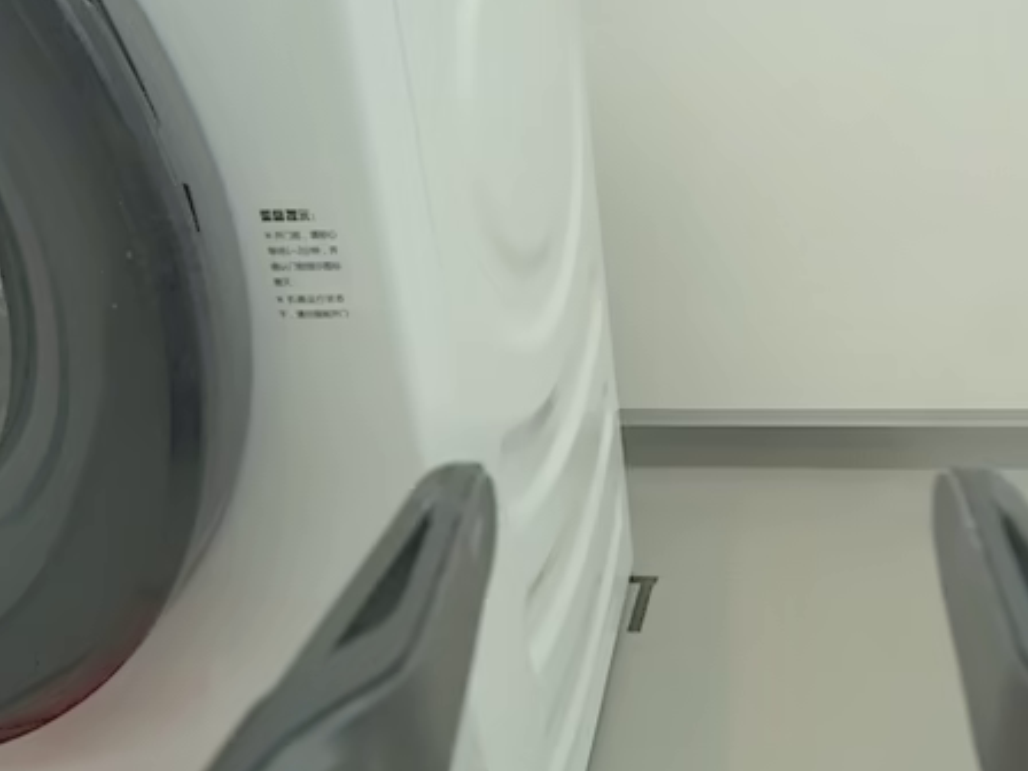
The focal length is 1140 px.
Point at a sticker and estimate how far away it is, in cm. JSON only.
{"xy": [297, 239], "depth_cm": 40.6}
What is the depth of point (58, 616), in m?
0.444
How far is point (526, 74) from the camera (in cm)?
56.1
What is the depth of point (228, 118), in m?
0.390
